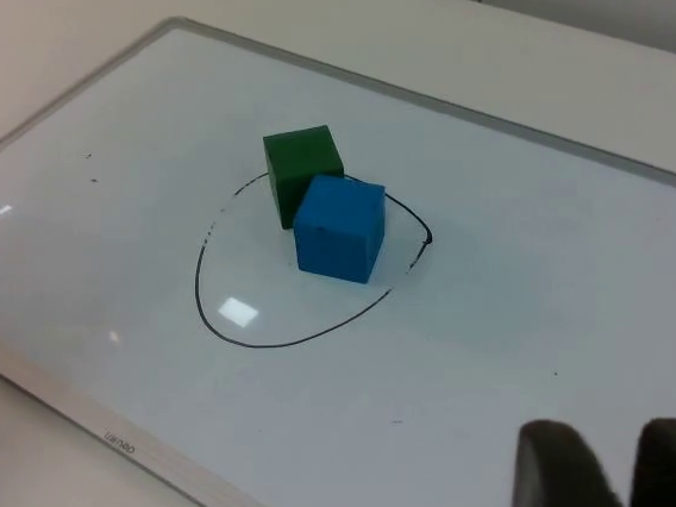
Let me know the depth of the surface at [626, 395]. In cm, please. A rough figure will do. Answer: Approximately 43 centimeters.
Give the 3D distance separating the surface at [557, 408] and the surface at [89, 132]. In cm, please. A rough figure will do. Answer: It's about 45 centimeters.
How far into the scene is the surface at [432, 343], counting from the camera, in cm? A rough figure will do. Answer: Looks like 46 centimeters.
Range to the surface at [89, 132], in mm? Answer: I'd say 632 millimeters.
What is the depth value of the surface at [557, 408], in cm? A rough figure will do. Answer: Its depth is about 42 centimeters.
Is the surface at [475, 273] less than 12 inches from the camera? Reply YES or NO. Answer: NO.
